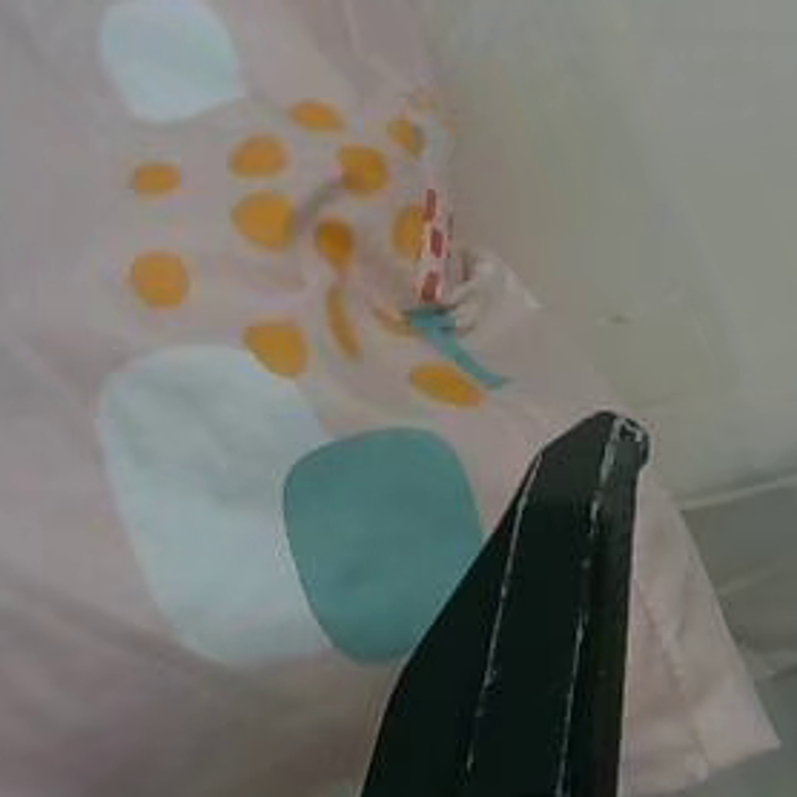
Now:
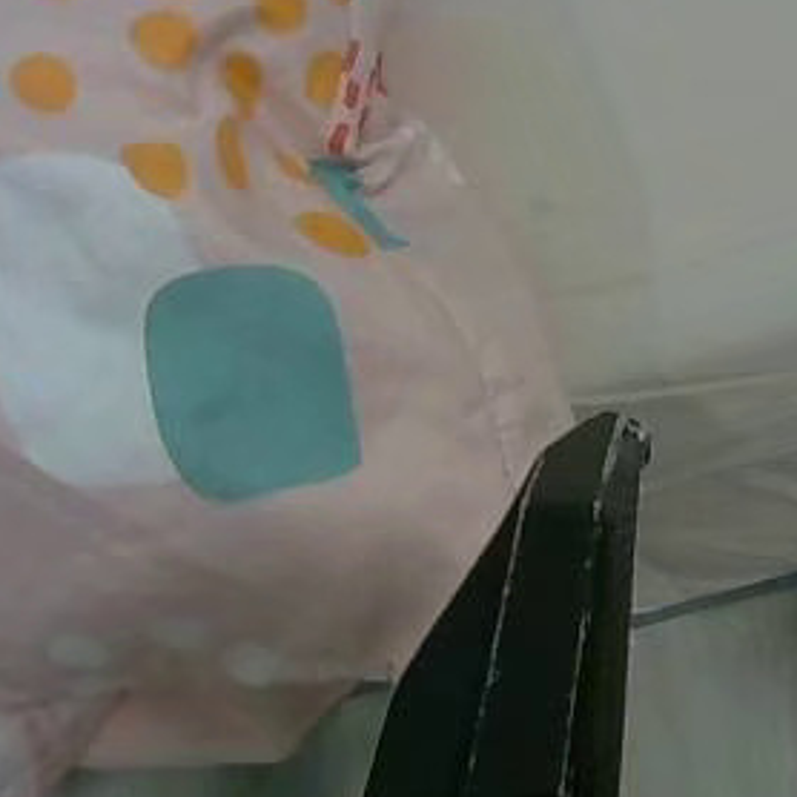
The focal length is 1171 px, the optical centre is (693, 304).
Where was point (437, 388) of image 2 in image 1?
hidden
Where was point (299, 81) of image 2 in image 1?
[387, 238]
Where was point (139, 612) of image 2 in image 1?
[299, 781]
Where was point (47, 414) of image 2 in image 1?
[198, 601]
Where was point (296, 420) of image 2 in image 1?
[437, 573]
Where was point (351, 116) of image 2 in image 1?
[439, 263]
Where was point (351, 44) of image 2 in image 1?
[429, 193]
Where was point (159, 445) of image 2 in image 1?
[308, 617]
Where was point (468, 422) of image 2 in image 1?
hidden
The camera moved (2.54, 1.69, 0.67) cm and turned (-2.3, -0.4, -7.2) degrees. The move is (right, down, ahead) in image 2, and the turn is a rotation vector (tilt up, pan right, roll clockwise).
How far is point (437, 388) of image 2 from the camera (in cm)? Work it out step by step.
Same point in image 1: hidden, so can't triangulate
Depth by eye ≈ 27.0 cm
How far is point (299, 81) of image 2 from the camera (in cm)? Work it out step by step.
Same point in image 1: (387, 238)
Lens distortion: small
With the camera's turn undone = (387, 238) rotated by (2.3, 0.4, 7.2) degrees = (408, 154)
Parallax in x = 408 − 299 = 109 px
Pixels from centre = 408 − 693 = -285 px
Depth = (focal length × move right − pixels from centre × move ahead) ÷ parallax = (1171 × 2.54 − (-285) × 0.67) ÷ 109 = (2974.34 − (-190.95)) ÷ 109 = 3165.29 ÷ 109 = 29.0 cm
